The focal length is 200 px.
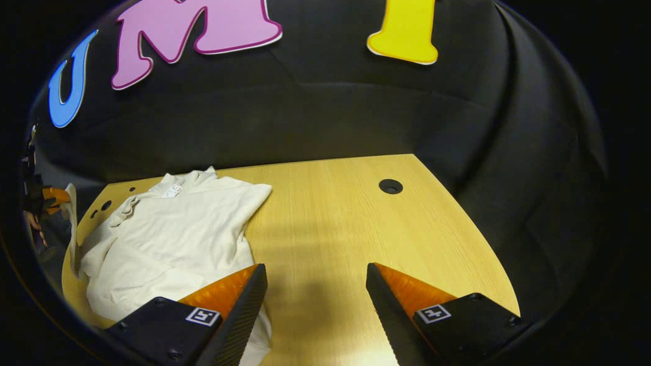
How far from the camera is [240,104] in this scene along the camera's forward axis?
0.33 metres

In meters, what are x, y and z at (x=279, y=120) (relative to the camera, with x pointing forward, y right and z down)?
(0.389, -0.094, -0.149)

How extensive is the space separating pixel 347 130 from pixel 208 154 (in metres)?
0.35

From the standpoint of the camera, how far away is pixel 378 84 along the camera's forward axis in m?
0.35

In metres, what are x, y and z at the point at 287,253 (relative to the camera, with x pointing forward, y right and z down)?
(0.290, -0.058, 0.126)

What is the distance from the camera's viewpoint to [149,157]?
1.252 ft

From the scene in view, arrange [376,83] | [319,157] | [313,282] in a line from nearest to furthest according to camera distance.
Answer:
[313,282], [376,83], [319,157]

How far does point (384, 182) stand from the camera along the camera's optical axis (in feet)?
1.42

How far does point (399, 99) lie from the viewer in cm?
38.7

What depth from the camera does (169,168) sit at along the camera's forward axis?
441 millimetres

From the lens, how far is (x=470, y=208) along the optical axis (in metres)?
0.46

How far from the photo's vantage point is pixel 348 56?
11.55 inches

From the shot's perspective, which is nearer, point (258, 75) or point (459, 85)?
point (258, 75)

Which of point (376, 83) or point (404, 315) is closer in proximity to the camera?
point (404, 315)

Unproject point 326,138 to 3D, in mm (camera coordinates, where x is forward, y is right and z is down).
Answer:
(453, 2, -119)

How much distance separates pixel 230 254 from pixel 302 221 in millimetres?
142

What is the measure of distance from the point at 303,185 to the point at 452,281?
364 mm

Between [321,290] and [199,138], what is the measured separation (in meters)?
0.43

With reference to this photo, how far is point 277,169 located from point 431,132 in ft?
1.40

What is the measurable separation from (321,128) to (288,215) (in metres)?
0.23

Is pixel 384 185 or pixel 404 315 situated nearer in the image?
pixel 404 315

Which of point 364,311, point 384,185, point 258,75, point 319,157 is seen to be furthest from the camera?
point 319,157

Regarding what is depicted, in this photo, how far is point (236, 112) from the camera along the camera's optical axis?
347mm
